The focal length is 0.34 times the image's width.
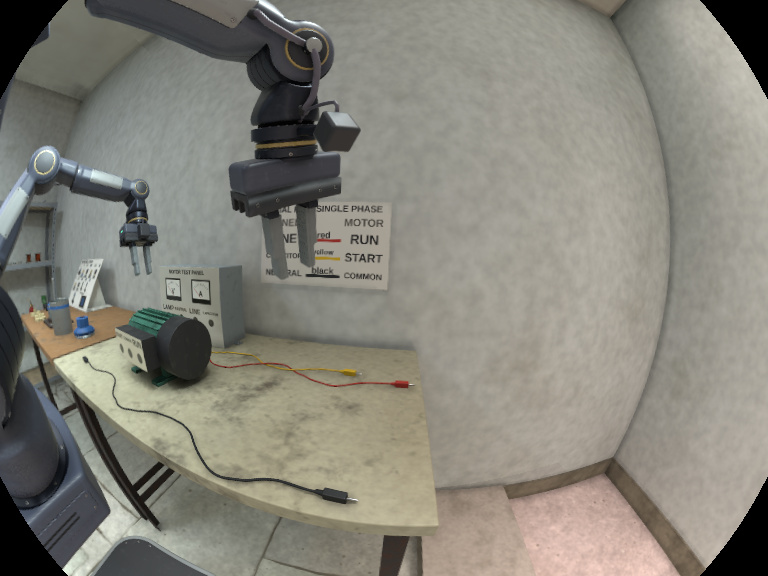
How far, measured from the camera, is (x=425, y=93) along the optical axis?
68.0 cm

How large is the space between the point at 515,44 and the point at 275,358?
4.725ft

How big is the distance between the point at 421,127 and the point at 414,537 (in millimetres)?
1536

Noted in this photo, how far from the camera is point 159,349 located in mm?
368

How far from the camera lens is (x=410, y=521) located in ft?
0.67

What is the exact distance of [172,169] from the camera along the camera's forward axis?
0.77 metres

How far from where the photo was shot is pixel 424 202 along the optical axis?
28.80 inches

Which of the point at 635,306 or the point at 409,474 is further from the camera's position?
the point at 635,306

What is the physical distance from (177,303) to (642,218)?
5.848 ft

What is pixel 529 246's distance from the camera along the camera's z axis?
28.53 inches

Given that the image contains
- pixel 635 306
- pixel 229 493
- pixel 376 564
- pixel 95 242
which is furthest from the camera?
pixel 95 242

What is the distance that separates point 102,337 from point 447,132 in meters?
1.38

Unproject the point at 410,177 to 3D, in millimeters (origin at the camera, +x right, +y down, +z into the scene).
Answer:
(80, -332, 724)

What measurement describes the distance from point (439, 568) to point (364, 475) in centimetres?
73.9

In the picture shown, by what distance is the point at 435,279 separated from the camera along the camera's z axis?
759 mm

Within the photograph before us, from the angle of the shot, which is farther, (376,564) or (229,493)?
(376,564)

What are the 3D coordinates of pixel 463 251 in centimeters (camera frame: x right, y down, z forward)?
(23.8, -10.9, 74.2)

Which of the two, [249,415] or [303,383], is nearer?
[249,415]

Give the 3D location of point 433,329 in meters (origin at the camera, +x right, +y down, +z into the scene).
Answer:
(0.153, 0.128, 0.779)

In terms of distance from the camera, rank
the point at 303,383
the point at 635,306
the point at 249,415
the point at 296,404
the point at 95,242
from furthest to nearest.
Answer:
the point at 95,242
the point at 635,306
the point at 303,383
the point at 296,404
the point at 249,415

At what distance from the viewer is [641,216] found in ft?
2.17

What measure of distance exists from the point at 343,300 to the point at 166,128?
1.21 m

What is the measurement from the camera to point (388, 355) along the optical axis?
2.368ft
